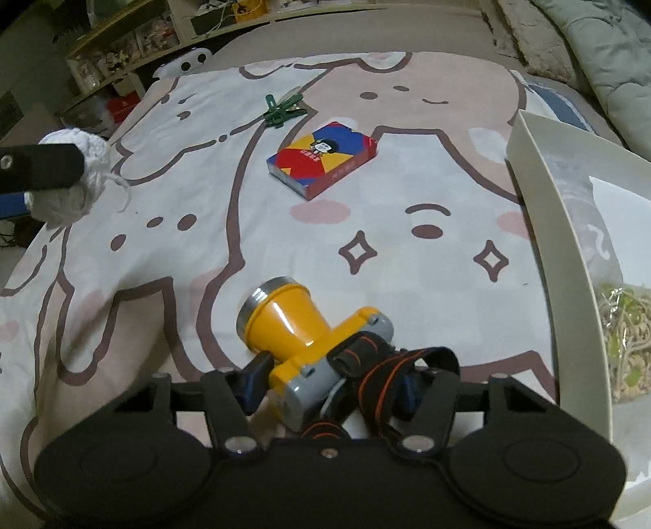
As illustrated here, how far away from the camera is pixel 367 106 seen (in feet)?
1.054

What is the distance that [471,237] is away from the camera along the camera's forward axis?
0.215 metres

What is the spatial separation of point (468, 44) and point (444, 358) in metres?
0.745

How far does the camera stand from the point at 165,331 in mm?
195

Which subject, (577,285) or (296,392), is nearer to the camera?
(296,392)

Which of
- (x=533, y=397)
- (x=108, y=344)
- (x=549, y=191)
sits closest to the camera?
(x=533, y=397)

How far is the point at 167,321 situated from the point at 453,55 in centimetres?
54.2

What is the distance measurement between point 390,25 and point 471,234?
71.0 cm

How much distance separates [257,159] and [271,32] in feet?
2.211

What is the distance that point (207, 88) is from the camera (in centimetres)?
41.2

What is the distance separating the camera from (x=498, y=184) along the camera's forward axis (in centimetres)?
23.9

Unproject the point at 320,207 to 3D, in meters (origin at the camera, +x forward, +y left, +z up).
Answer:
(0.246, 0.011, 0.062)

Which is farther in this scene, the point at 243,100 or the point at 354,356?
the point at 243,100

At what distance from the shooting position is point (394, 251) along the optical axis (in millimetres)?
217

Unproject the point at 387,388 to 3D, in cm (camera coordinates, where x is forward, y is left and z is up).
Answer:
(10.7, -2.0, -3.9)

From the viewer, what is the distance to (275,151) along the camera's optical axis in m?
0.293

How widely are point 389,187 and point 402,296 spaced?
0.347 ft

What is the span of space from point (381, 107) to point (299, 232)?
21.0 cm

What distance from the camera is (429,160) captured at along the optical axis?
0.263 meters

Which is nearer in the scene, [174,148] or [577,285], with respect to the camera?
[577,285]

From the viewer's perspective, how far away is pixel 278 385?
118mm

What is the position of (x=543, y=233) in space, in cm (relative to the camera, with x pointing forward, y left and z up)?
(18.2, -15.5, 3.6)

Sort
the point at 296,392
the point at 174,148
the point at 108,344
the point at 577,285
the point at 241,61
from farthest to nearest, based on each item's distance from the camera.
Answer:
the point at 241,61 → the point at 174,148 → the point at 108,344 → the point at 577,285 → the point at 296,392
